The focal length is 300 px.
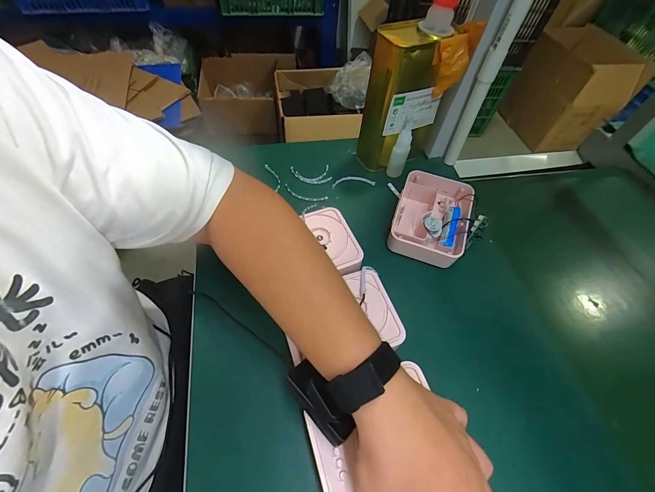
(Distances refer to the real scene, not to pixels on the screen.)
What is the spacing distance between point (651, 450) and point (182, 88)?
1.36 m

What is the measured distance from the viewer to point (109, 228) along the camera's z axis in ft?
0.86

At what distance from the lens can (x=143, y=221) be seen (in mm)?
264

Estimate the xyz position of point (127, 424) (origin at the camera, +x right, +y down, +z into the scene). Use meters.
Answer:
(-0.218, 0.194, 0.323)

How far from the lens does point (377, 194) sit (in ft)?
1.66

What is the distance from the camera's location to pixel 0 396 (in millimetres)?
191

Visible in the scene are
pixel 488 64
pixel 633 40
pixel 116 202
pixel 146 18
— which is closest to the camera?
pixel 116 202

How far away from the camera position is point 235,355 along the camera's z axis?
0.34m

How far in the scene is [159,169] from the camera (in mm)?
259

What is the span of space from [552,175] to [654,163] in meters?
0.18

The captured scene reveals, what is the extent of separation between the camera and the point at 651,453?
0.30 metres

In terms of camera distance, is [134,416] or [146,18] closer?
[134,416]

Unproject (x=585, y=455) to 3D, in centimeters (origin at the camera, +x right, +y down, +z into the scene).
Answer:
(26.4, 21.4, 30.6)

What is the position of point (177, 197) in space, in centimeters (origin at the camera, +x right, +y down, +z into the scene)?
(-13.8, -4.4, 27.3)

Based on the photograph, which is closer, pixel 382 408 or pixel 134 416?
pixel 382 408

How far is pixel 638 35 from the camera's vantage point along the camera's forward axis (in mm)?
1480

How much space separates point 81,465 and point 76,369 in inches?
3.61

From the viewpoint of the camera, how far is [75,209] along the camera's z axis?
0.765ft

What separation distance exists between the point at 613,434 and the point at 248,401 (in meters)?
0.38

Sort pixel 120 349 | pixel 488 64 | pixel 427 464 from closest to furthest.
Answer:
pixel 427 464 < pixel 120 349 < pixel 488 64

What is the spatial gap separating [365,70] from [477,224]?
1.33 m

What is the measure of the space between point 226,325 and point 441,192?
0.36 meters

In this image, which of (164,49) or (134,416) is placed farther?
(164,49)
